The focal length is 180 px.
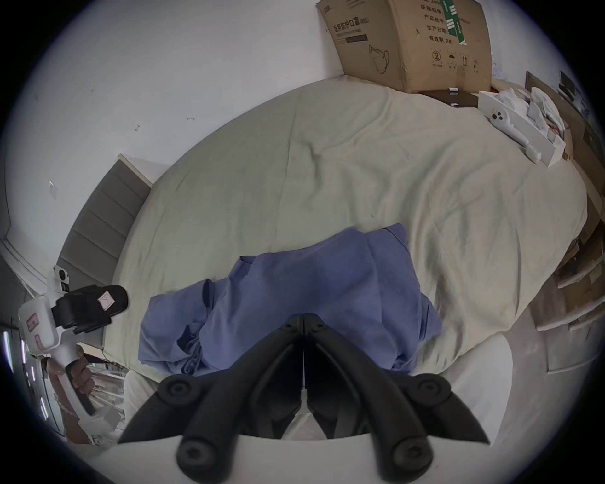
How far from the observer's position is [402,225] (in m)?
0.189

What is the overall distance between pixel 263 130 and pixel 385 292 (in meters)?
0.582

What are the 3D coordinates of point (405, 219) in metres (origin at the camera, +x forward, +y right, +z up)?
(0.191, 0.123, 0.028)

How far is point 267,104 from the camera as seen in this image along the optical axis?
0.720m

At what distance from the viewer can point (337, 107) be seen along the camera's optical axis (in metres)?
0.416

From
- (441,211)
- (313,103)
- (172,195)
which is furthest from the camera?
(172,195)

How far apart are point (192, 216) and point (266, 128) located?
36.6cm

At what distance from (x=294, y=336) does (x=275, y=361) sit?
1.9cm

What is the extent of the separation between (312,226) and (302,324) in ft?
0.525

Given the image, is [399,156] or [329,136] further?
[329,136]

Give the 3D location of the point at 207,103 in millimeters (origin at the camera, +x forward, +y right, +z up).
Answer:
(723, -539, 792)

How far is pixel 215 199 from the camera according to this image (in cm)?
37.5

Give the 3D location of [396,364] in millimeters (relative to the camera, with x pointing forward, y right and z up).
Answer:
(113, 79, -102)

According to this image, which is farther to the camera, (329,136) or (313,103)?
(313,103)

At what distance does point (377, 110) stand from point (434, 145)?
0.198 m

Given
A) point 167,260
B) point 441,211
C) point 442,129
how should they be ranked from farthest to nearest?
point 167,260 > point 442,129 > point 441,211

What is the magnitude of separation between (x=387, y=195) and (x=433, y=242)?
0.088m

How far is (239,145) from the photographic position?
0.503 metres

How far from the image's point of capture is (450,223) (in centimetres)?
16.4

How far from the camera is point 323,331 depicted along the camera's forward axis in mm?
82

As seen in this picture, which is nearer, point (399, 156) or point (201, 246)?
point (399, 156)

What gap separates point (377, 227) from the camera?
20.0cm

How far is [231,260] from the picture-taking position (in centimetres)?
26.1
